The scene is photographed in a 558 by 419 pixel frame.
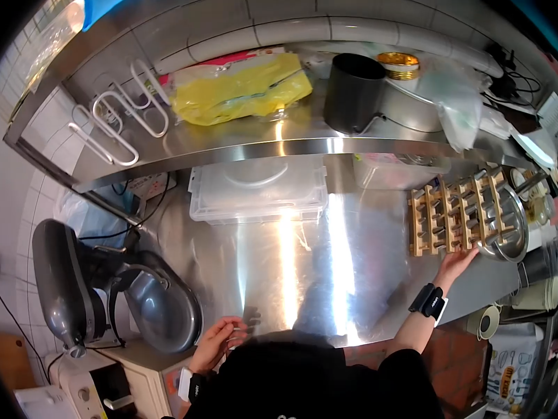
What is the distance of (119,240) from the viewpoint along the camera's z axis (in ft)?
1.877

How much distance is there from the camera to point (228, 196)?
0.570 m

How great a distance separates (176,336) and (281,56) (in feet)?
2.347

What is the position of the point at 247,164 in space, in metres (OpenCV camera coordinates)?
(-0.087, -0.124, 0.575)

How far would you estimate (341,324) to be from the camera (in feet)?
7.102

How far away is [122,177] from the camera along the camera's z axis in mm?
522

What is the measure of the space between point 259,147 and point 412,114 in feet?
1.320

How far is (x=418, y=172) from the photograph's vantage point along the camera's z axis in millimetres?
529

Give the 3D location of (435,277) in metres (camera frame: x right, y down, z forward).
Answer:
(0.382, 0.162, 0.401)

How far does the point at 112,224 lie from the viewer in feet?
1.790

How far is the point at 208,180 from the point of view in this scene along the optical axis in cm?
58.4

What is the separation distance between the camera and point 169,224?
88.4 centimetres

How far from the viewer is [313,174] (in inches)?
20.40

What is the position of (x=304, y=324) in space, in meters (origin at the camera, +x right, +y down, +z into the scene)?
(0.063, 0.294, 0.491)
